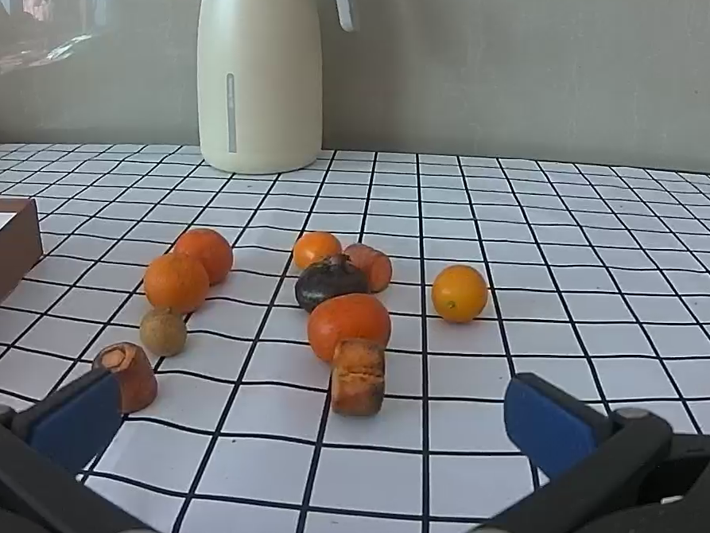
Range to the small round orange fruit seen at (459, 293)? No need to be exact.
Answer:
332 mm
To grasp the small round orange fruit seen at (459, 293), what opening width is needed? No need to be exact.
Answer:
33 mm
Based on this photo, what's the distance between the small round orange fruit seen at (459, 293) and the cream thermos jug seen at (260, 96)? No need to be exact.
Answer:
321 mm
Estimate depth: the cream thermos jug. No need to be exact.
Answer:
569 mm
